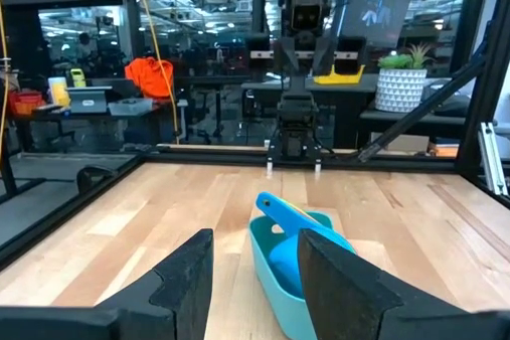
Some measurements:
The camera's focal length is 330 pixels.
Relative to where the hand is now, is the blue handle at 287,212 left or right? Should be right.
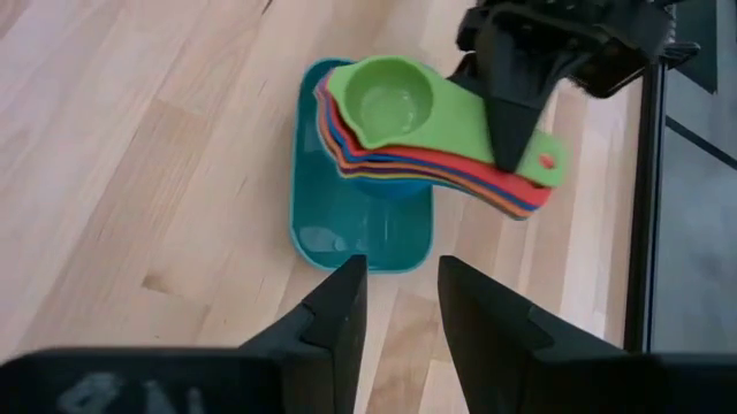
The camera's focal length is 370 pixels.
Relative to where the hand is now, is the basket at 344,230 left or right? Should be left.
